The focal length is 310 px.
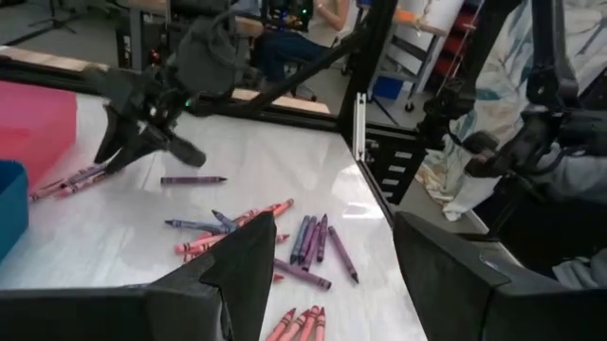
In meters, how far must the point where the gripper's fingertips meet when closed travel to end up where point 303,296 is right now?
0.270

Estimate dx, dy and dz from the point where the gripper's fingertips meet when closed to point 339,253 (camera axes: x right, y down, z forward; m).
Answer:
(0.035, 0.089, 0.310)

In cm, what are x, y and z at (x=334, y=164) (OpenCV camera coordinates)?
(5.9, -2.0, 63.4)

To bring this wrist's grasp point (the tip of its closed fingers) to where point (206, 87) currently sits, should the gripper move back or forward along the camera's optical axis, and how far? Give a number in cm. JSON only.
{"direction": "forward", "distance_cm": 23.5}

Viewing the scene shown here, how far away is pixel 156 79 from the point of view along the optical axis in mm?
359

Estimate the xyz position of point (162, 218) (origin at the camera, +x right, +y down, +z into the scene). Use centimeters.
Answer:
(-18.2, 5.6, 39.0)

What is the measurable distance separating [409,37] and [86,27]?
3806 millimetres

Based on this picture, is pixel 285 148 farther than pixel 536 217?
No

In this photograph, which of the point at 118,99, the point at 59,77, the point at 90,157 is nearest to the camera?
the point at 118,99

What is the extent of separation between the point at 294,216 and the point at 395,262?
0.159 meters

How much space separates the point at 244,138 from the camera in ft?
2.042

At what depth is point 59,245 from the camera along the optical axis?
323mm

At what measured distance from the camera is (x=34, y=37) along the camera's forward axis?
8.808ft

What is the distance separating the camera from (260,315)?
0.087 meters

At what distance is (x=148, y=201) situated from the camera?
0.409 metres

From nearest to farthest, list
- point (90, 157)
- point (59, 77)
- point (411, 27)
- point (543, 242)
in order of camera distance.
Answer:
point (90, 157) < point (59, 77) < point (543, 242) < point (411, 27)

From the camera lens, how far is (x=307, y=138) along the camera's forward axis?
0.702 meters

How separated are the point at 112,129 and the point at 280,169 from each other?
0.893 ft

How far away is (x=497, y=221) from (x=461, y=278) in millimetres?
2878

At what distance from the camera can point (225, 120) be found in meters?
0.665

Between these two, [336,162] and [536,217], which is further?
[536,217]

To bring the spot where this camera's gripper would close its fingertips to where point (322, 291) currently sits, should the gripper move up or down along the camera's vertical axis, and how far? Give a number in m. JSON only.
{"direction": "down", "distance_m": 0.119}

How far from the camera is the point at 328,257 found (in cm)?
41.0

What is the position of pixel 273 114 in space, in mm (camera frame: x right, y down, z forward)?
(-75, -141, 720)

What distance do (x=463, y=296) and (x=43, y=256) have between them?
15.35 inches

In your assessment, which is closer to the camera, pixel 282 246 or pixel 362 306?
pixel 362 306

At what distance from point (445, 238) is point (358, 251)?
368 millimetres
